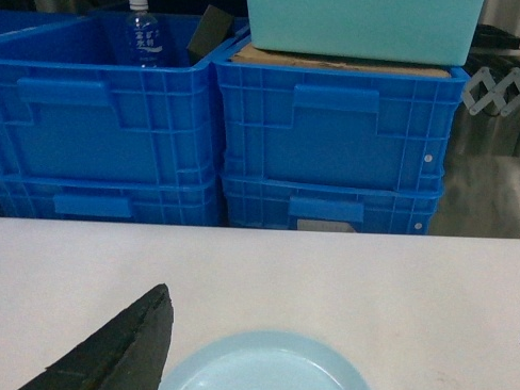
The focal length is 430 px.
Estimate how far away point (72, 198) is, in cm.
57.4
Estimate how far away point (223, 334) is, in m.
0.42
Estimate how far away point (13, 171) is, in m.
0.57
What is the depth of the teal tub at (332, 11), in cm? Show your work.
Physical size ≈ 30.1 cm
Endpoints: (247, 5), (476, 23)
Apparent size = √((476 − 247)² + (23 − 5)²) = 230 px
Distance from the camera = focal length × physical size ÷ apparent size = 430 × 30.1 ÷ 230 = 56.3 cm
